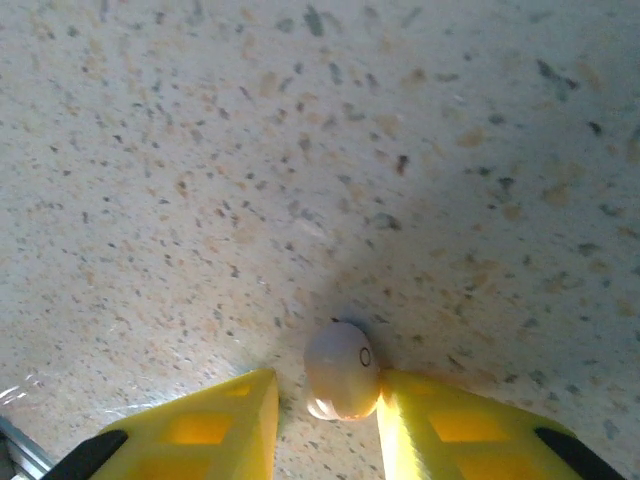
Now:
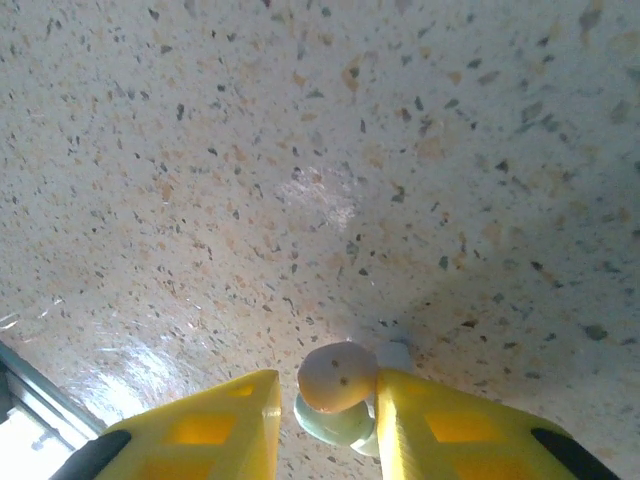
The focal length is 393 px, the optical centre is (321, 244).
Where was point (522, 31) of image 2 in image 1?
[270, 153]
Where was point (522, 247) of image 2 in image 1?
[322, 307]
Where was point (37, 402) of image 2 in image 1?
[36, 470]
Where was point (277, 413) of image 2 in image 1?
moved
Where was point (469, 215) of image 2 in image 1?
[281, 284]
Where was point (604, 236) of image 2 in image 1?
[368, 295]
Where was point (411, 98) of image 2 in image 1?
[221, 201]
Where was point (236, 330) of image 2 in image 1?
[161, 388]
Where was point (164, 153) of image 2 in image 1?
[81, 248]
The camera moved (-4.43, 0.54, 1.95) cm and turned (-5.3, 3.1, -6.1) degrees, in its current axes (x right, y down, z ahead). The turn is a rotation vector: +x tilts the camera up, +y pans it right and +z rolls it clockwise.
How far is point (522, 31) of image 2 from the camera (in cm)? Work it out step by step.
Same point in image 1: (270, 153)
Lens distortion: small
Without the rotation = (270, 153) rotated by (5.3, -3.1, 6.1) degrees = (259, 107)
Disparity in x = 259 - 522 = -263 px
Pixels from centre = 259 - 321 = -62 px
Depth = (focal length * move right - pixels from centre * move ahead) / disparity = (393 * (-4.43) - (-62) * 1.95) / (-263) = (-1740.99 - (-120.9)) / (-263) = -1620.09 / (-263) = 6.2 cm
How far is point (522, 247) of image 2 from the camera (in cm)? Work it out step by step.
Same point in image 1: (322, 307)
Lens distortion: small
Without the rotation = (322, 307) rotated by (5.3, -3.1, 6.1) degrees = (296, 269)
Disparity in x = 296 - 522 = -226 px
Pixels from centre = 296 - 321 = -25 px
Depth = (focal length * move right - pixels from centre * move ahead) / disparity = (393 * (-4.43) - (-25) * 1.95) / (-226) = (-1740.99 - (-48.75)) / (-226) = -1692.24 / (-226) = 7.5 cm
